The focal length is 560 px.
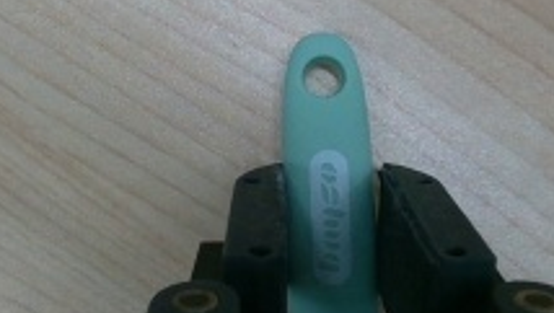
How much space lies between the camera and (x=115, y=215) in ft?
0.365

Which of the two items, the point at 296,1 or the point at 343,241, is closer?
the point at 343,241

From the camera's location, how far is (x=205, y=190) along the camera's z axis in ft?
0.365

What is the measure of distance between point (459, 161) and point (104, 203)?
0.070 metres

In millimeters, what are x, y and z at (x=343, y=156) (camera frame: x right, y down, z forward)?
(11, 0, 91)

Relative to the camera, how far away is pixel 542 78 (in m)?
0.111

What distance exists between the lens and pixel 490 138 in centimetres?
11.1

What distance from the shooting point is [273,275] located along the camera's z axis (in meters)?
0.070

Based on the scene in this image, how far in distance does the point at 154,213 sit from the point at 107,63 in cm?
3.1

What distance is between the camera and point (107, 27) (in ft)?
0.369

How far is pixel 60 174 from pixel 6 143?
13 millimetres

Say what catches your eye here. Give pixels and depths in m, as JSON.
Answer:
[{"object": "teal handle", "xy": [324, 120], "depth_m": 0.091}]

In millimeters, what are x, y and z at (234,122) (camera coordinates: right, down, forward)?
(-8, -7, 112)

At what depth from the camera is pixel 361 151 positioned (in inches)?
3.59

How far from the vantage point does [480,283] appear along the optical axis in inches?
2.77

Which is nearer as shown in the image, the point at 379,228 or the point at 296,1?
the point at 379,228

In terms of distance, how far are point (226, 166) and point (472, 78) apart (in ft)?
0.169
